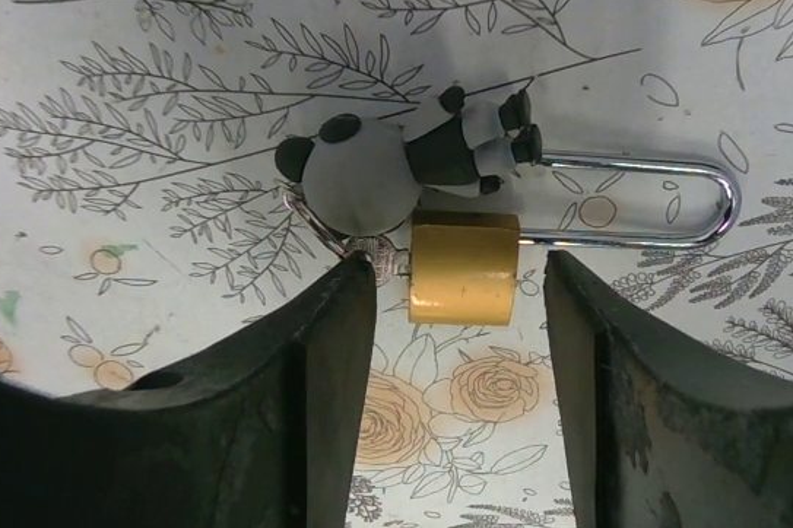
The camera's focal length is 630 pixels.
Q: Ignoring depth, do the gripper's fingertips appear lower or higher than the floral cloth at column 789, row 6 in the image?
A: The gripper's fingertips are lower in the image.
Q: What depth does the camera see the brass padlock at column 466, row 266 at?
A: 15.2 cm or so.
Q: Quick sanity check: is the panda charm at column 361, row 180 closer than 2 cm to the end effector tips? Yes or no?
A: No
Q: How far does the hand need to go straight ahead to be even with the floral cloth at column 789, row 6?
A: 3.5 cm forward.
